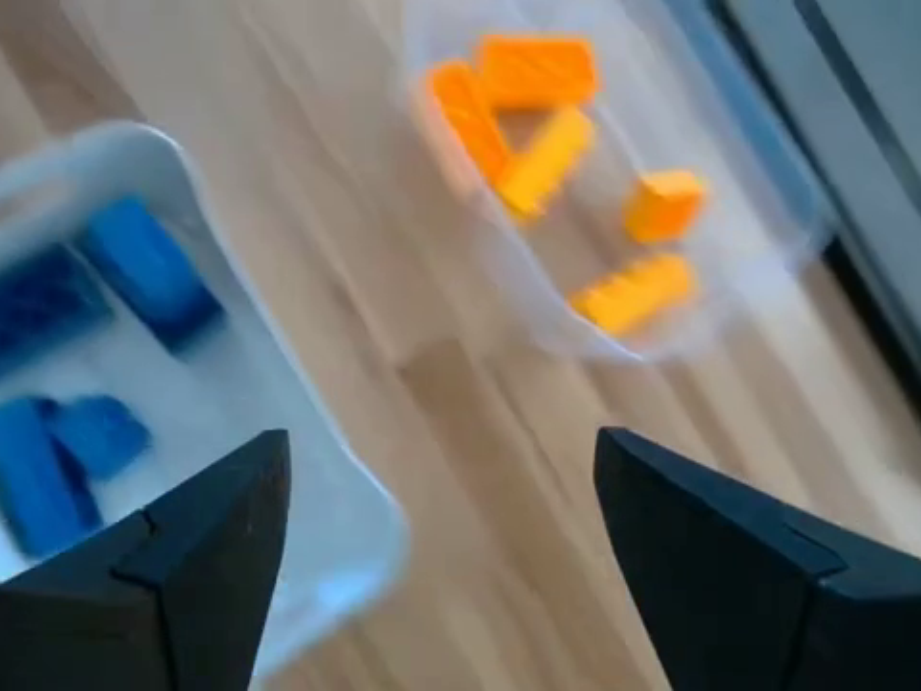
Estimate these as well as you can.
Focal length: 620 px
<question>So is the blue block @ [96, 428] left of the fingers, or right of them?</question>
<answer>left</answer>
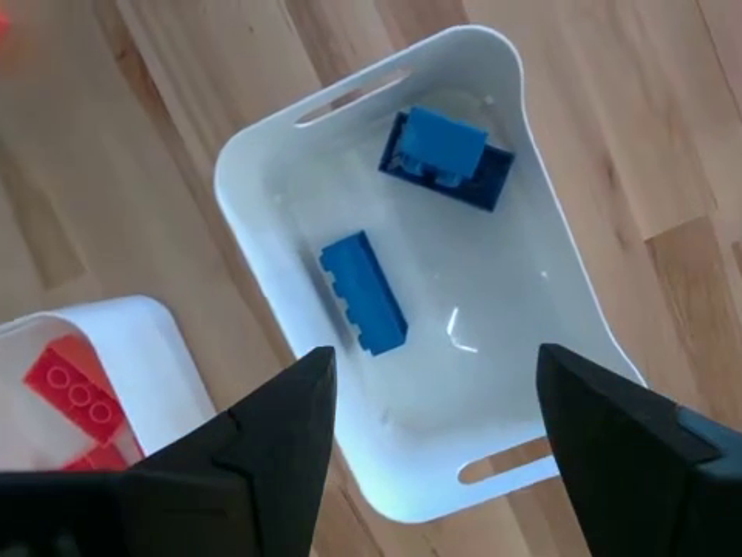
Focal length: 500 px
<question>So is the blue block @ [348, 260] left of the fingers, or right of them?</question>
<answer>left</answer>
